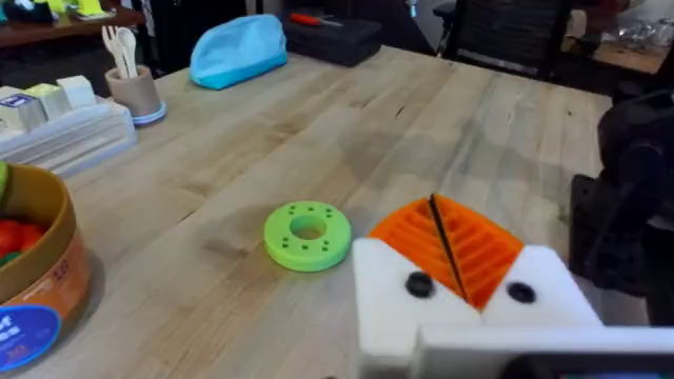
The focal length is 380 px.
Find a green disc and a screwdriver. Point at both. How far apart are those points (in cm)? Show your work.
Green disc: at (308, 227), depth ≈ 40.8 cm
Screwdriver: at (308, 20), depth ≈ 82.4 cm
Gap in the image plane ≈ 40.9 cm
Depth gap = 82.4 - 40.8 = 41.6 cm
Straight-line distance = √(gap in the image plane² + depth gap²) = √(40.9² + 41.6²) = 58.3 cm
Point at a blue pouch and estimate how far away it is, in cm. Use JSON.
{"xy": [239, 48], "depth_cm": 70.1}
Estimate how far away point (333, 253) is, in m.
0.364
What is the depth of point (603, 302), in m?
0.366
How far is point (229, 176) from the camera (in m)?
0.480
